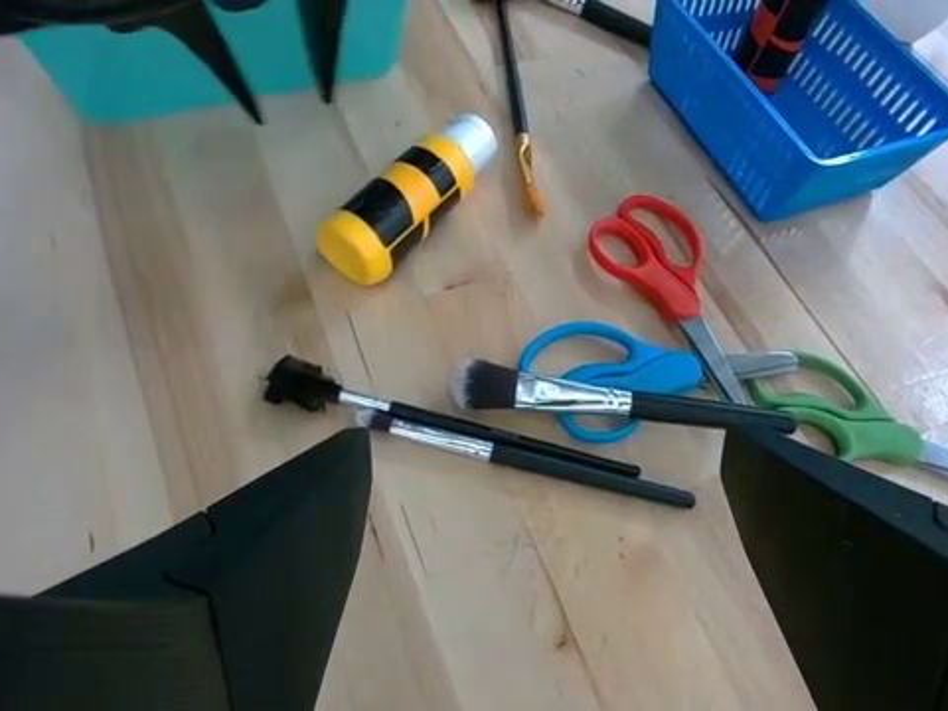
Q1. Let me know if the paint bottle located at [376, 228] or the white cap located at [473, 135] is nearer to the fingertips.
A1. The paint bottle

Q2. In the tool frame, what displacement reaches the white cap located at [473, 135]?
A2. Left: 2.7 cm, then up: 4.4 cm, then forward: 23.0 cm

